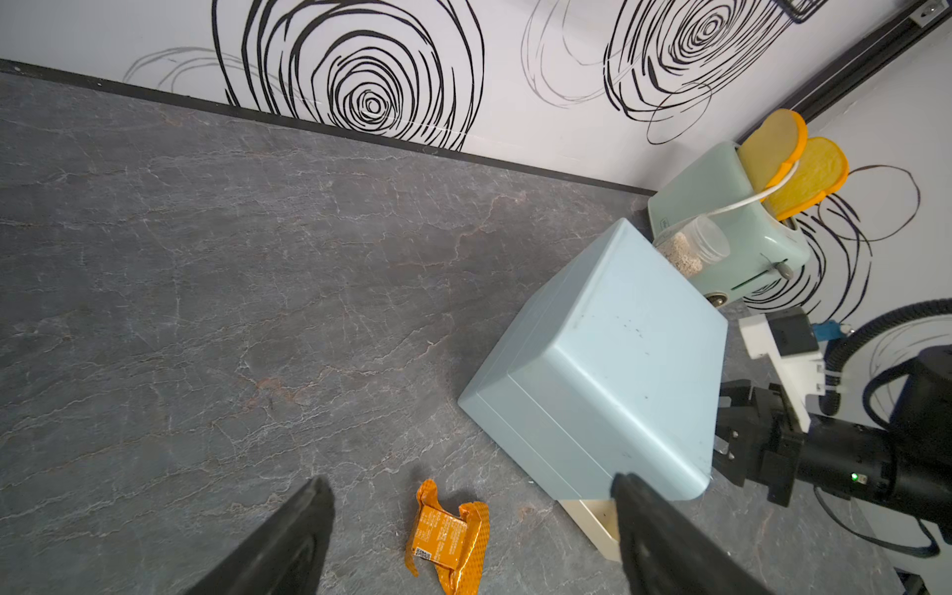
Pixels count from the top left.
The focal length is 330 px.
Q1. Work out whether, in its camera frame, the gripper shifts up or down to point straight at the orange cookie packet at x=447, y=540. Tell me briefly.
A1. In the picture, down.

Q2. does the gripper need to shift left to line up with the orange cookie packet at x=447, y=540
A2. Yes

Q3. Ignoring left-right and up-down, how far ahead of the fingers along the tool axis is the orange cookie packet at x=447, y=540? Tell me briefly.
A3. 94 mm.

